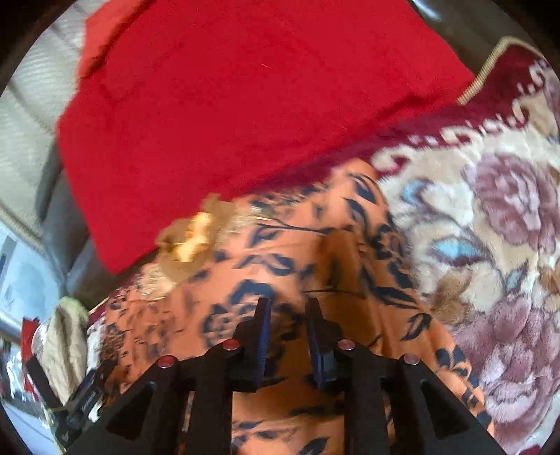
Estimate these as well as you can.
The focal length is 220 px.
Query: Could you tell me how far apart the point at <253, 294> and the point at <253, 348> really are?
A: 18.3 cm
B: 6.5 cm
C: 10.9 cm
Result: B
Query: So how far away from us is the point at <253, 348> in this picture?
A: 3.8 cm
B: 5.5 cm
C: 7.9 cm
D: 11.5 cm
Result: C
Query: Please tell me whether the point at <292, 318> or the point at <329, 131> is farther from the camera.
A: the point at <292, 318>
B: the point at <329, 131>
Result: B
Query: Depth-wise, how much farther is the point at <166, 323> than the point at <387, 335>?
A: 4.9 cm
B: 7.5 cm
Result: B
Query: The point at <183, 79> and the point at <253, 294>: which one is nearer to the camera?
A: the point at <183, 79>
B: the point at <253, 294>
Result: B
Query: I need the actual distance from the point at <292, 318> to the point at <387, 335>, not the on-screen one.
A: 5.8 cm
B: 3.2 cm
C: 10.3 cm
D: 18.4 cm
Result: A
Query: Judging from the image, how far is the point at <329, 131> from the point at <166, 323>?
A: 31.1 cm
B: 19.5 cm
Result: A
